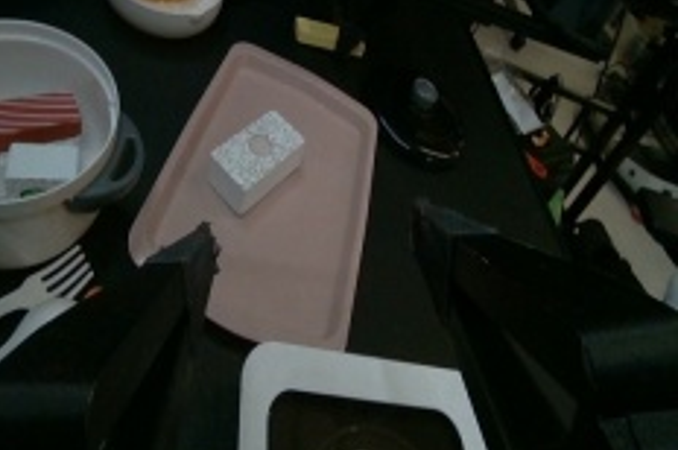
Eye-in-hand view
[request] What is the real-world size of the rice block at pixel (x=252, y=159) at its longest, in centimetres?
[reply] 7.1cm
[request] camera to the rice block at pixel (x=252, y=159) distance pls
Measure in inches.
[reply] 13.0in
